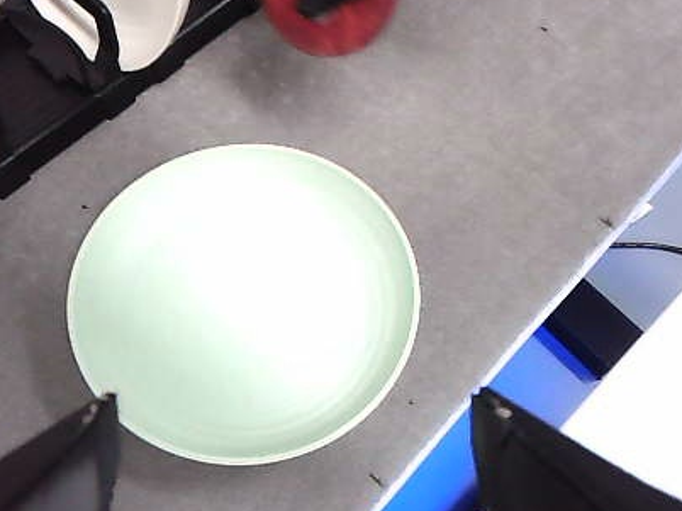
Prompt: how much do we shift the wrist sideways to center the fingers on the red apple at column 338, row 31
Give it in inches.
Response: 1.0 inches to the right

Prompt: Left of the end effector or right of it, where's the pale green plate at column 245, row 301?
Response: left

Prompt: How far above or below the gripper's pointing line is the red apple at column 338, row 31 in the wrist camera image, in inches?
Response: 1.5 inches up

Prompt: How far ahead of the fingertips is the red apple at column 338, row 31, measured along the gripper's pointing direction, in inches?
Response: 14.5 inches

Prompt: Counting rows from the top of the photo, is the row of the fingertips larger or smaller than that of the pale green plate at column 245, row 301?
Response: larger

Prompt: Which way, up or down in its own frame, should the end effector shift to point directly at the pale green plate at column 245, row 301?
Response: down

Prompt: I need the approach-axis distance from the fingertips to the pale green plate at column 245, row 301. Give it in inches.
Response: 12.0 inches

